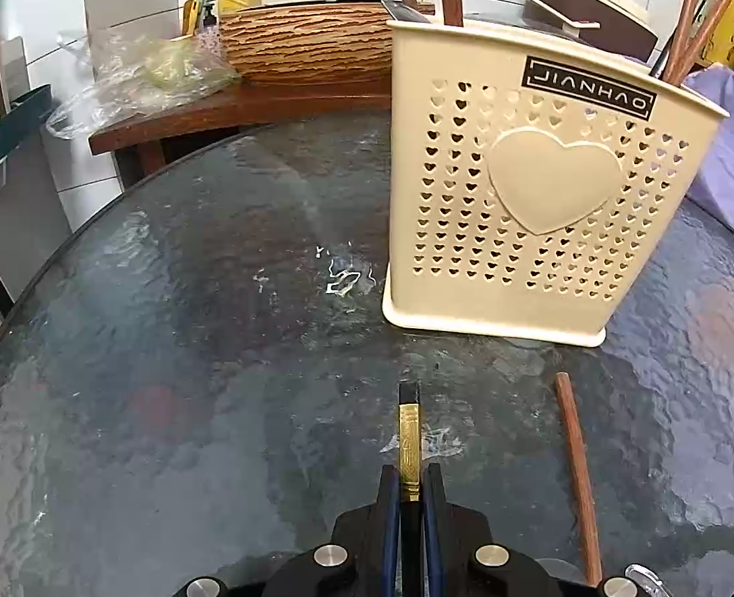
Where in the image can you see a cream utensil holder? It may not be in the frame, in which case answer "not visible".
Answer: column 543, row 184
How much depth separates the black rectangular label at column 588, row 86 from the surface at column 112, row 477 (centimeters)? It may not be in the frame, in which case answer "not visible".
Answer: 3.8
